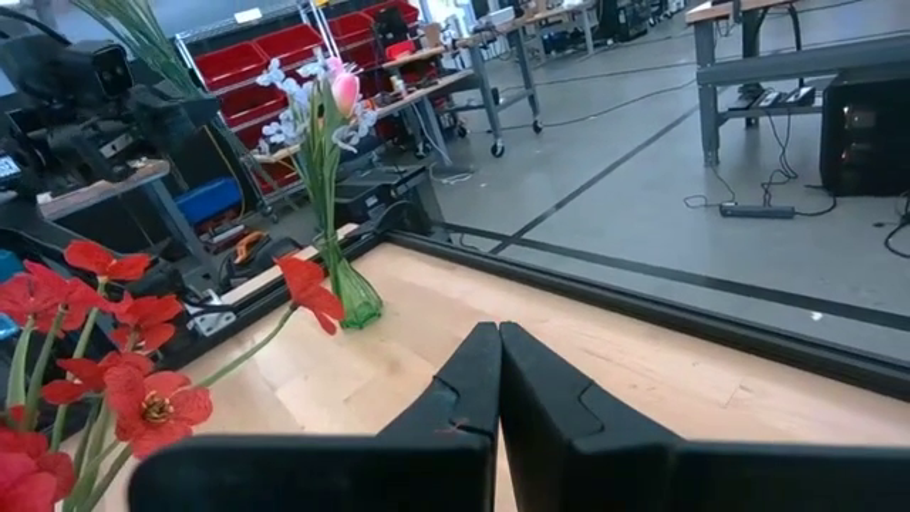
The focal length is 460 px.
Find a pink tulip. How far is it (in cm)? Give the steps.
Pixel: (346, 84)
Edge pixels: (345, 73), (345, 117)
Apparent size = 117 − 73 = 44 px
Physical size ≈ 4.8 cm
Depth = focal length × physical size / apparent size = 460 × 4.8 / 44 = 50.2 cm
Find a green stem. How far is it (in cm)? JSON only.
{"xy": [36, 381], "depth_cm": 17.5}
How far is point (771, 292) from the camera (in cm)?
165.1
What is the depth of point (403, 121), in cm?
455.3
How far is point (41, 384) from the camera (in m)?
0.182
